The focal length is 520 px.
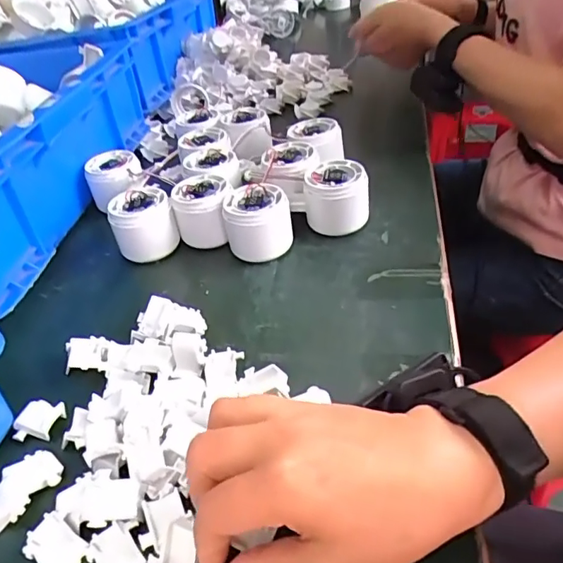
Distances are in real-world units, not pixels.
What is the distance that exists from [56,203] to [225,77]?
0.37 metres

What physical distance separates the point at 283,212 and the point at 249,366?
15.2 centimetres

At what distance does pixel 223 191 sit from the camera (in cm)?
46.9

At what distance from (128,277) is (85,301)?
4.3 centimetres

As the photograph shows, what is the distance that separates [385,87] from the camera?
751 millimetres

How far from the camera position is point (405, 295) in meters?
0.41

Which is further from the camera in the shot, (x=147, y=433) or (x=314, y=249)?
(x=314, y=249)

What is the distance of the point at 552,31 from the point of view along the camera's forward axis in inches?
23.71

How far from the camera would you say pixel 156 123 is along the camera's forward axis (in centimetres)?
71.7

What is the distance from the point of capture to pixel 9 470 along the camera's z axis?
307mm

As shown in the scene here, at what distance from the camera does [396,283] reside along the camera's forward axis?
41.8cm

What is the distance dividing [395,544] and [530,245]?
576 millimetres

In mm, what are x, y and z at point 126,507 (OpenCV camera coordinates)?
(-85, 124, 281)

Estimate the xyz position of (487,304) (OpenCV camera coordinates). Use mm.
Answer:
(276, 31, 700)

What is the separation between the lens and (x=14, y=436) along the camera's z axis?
0.34 meters

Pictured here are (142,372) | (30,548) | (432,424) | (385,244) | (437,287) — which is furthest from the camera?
(385,244)

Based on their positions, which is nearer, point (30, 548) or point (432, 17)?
point (30, 548)

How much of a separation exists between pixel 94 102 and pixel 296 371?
407 mm

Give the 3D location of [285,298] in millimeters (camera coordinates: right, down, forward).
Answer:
(3, 14, 425)

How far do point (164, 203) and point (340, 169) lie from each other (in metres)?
0.16

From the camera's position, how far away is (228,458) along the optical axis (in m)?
0.24

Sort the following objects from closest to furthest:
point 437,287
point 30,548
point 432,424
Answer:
point 432,424, point 30,548, point 437,287

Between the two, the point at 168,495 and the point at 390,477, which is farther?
the point at 168,495
